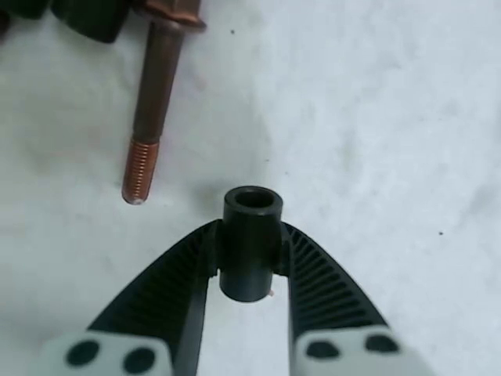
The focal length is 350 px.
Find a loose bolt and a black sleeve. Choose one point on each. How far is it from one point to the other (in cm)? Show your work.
Loose bolt: at (156, 102), depth: about 11.5 cm
Black sleeve: at (251, 216), depth: about 11.2 cm
Difference in the image plane: about 4.8 cm
Depth difference = 11.5 - 11.2 = 0.3 cm
Total distance = sqrt(difference in the image plane^2 + depth difference^2) = sqrt(4.8^2 + 0.3^2) = 4.8 cm
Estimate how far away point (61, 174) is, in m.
0.139
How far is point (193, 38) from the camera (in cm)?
11.7
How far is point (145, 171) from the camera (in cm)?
12.9
